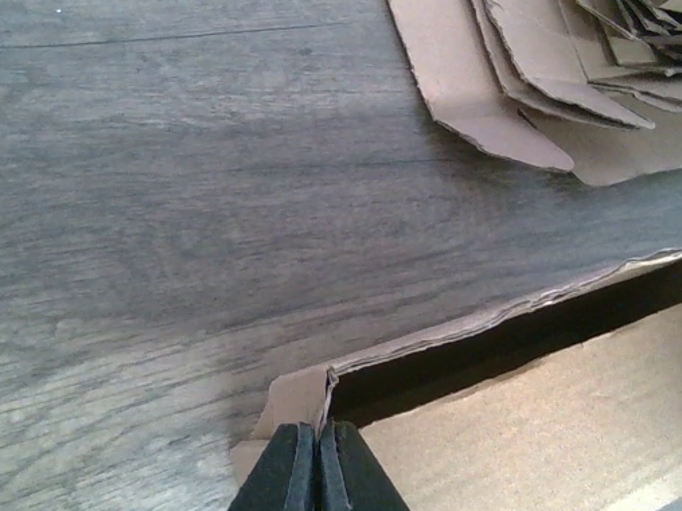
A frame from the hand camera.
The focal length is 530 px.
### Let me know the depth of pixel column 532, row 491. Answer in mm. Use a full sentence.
Looking through the camera, pixel column 532, row 491 is about 134 mm away.

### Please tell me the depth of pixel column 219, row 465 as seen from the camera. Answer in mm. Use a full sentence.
From the lens, pixel column 219, row 465 is about 199 mm away.

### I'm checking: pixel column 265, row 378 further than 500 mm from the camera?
no

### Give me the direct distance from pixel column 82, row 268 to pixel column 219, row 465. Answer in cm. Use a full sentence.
The estimated distance from pixel column 219, row 465 to pixel column 82, row 268 is 9.4 cm.

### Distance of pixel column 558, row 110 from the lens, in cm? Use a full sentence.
The camera is separated from pixel column 558, row 110 by 27.4 cm.

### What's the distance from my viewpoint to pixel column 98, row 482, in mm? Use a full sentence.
From where the picture was taken, pixel column 98, row 482 is about 184 mm away.

